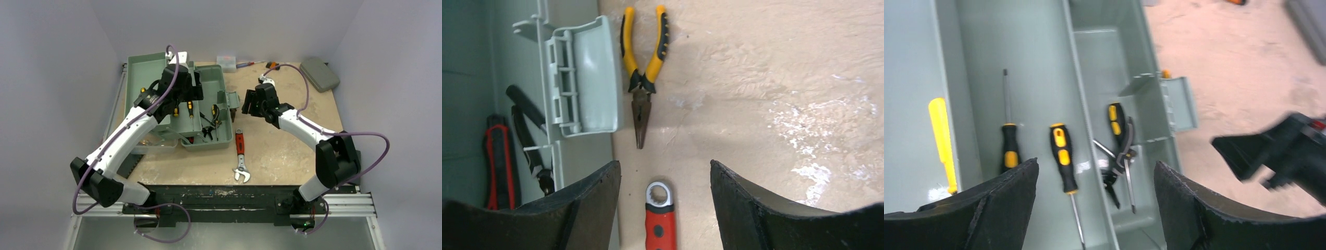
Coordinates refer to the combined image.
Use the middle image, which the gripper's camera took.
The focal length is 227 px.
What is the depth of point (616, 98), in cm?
16.8
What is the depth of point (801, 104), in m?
0.221
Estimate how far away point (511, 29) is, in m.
0.326
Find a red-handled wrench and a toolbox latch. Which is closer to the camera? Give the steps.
Red-handled wrench: pixel (659, 221), depth ≈ 25.1 cm
Toolbox latch: pixel (580, 78), depth ≈ 18.5 cm
Comparison: 18.5 < 25.1
Closer: toolbox latch
